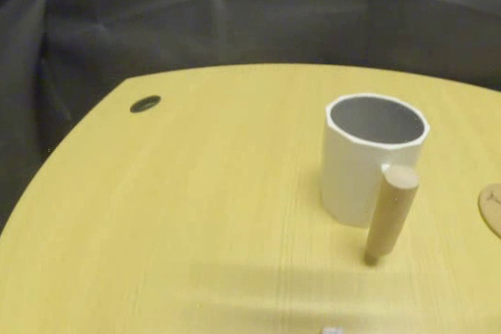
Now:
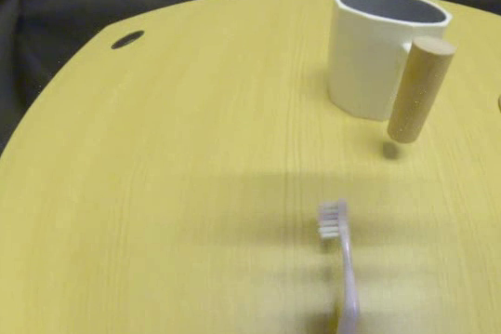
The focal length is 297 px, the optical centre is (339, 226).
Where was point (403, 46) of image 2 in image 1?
[381, 166]
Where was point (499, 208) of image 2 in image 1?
[466, 307]
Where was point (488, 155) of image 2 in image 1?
[461, 257]
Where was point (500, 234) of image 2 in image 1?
[464, 331]
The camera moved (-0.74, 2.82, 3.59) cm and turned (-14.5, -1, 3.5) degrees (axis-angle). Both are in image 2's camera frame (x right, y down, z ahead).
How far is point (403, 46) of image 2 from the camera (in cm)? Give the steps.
Match in image 1: (381, 166)
Lens distortion: too large to triangulate
Estimated depth ≈ 15.5 cm
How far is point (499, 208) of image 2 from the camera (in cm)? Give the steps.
Match in image 1: (466, 307)
Lens distortion: too large to triangulate
Estimated depth ≈ 20.8 cm
